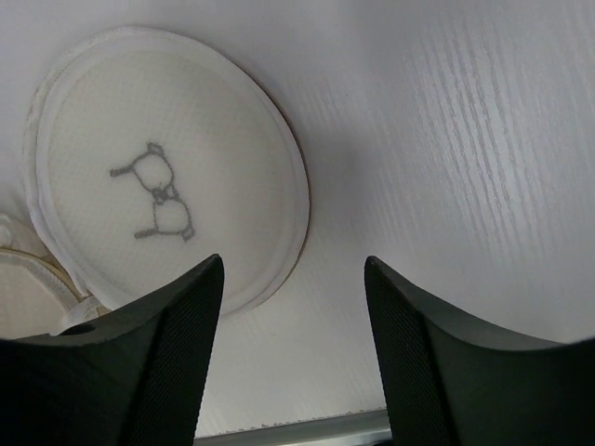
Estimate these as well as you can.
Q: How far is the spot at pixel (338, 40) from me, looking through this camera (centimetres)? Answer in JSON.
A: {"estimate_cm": 15.6}
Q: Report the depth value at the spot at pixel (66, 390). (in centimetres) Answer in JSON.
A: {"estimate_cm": 5.4}
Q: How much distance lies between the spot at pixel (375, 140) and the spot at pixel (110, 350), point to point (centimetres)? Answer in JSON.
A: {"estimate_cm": 13.7}
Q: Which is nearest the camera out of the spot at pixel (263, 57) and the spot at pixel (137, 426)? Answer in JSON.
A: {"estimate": "spot at pixel (137, 426)"}
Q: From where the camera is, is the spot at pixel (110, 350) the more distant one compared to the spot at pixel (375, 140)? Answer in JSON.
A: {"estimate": false}
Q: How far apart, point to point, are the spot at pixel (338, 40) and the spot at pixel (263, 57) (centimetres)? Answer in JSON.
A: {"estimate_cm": 3.4}
